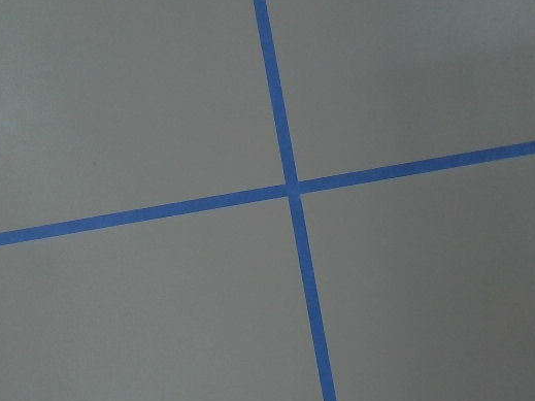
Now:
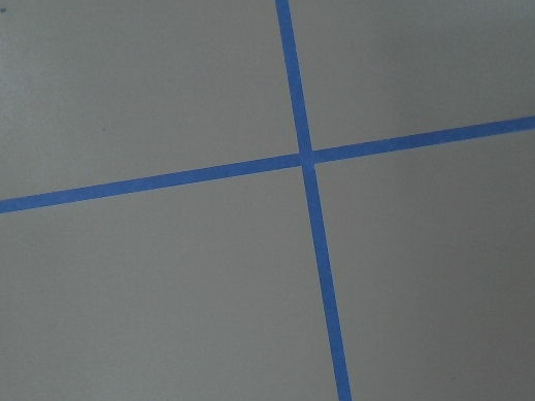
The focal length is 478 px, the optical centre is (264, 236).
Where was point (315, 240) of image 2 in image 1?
[303, 269]
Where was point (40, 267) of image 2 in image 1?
[33, 299]
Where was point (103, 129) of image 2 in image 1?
[93, 163]
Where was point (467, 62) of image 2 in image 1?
[447, 93]
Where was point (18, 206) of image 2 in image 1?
[10, 240]
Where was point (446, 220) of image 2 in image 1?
[430, 247]
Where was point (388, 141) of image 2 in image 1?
[371, 171]
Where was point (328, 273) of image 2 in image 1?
[315, 301]
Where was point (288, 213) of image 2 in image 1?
[275, 243]
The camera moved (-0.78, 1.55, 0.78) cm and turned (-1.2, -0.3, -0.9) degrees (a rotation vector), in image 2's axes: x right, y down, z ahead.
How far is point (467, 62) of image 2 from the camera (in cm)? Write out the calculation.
Match in image 1: (447, 93)
Lens distortion: small
Without the rotation = (447, 93) rotated by (1.2, 0.3, 0.9) degrees = (453, 85)
Parallax in y = 85 - 62 = 23 px
Pixels from centre = 85 - 236 = -151 px
Depth = (focal length * move down - pixels from centre * move ahead) / parallax = (478 * 1.55 - (-151) * 0.78) / 23 = (740.9 - (-117.78)) / 23 = 858.68 / 23 = 37.3 cm
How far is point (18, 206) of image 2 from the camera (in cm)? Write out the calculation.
Match in image 1: (10, 240)
Lens distortion: small
Without the rotation = (10, 240) rotated by (1.2, 0.3, 0.9) degrees = (13, 226)
Parallax in y = 226 - 206 = 20 px
Pixels from centre = 226 - 236 = -10 px
Depth = (focal length * move down - pixels from centre * move ahead) / parallax = (478 * 1.55 - (-10) * 0.78) / 20 = (740.9 - (-7.8)) / 20 = 748.7 / 20 = 37.4 cm
